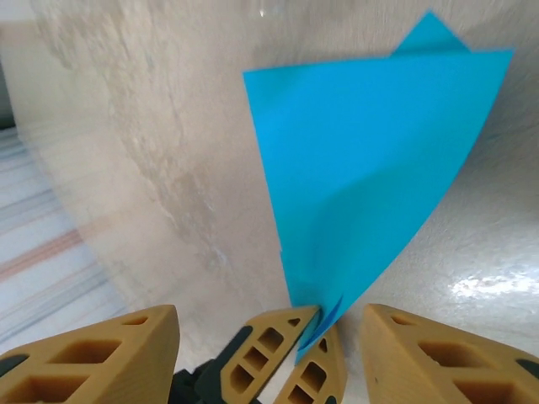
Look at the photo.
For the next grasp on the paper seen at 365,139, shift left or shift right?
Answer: Right, that's it.
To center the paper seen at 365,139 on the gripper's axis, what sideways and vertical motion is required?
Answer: The gripper should go 3.4 cm right and 3.9 cm up.
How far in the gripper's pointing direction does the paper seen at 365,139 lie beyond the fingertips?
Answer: 4.7 cm or so.
